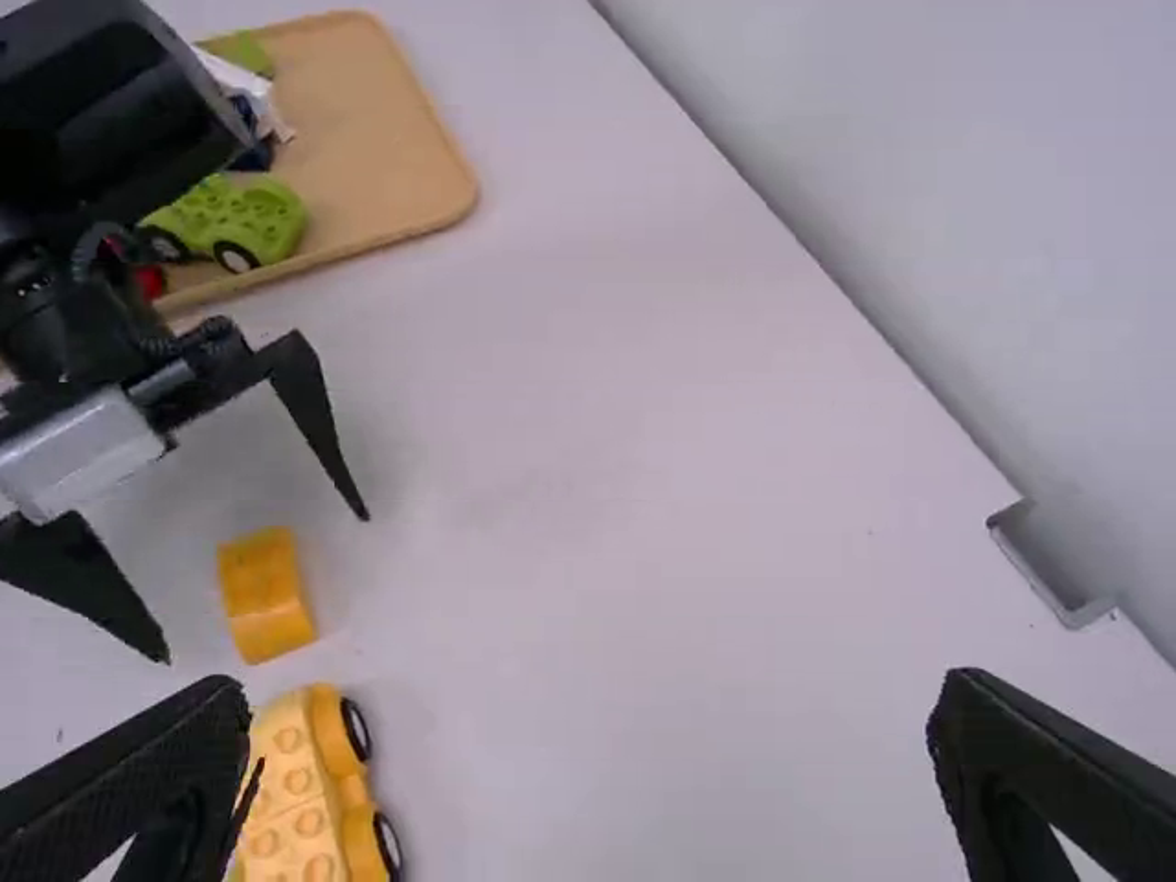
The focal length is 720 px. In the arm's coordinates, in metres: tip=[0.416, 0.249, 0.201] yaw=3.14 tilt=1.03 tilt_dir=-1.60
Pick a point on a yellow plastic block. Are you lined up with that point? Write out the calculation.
Yellow plastic block: at (263, 596)
Spot straight below the gripper: (581, 848)
Offset right in the picture ≈ -0.144 m
Offset up in the picture ≈ 0.099 m
Picture right, in the arm's axes = (cos(yaw), sin(yaw)) = (cos(3.14), sin(3.14)) = (-1.000, 0.002)
Picture up, in the arm's axes = (-sin(yaw), cos(yaw)) = (-0.002, -1.000)
Move = offset right × picture right + offset up × picture up = -0.144 × (-1.000, 0.002) + 0.099 × (-0.002, -1.000) = (0.144, -0.099) m
Goal = tip + move = (0.416, 0.249) + (0.144, -0.099) = (0.560, 0.150) m
Length of the move = √(0.144² + (-0.099)²) = 0.175 m
Lined up (within 0.02 m)? 0.175 ≥ 0.02, so no
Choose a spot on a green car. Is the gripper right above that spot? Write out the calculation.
Green car: at (230, 221)
Spot straight below the gripper: (581, 848)
Offset right in the picture ≈ -0.217 m
Offset up in the picture ≈ 0.336 m
Picture right, in the arm's axes = (cos(yaw), sin(yaw)) = (cos(3.14), sin(3.14)) = (-1.000, 0.002)
Picture up, in the arm's axes = (-sin(yaw), cos(yaw)) = (-0.002, -1.000)
Move = offset right × picture right + offset up × picture up = -0.217 × (-1.000, 0.002) + 0.336 × (-0.002, -1.000) = (0.216, -0.336) m
Goal = tip + move = (0.416, 0.249) + (0.216, -0.336) = (0.632, -0.087) m
Length of the move = √(0.216² + (-0.336)²) = 0.399 m
Lined up (within 0.02 m)? 0.399 ≥ 0.02, so no
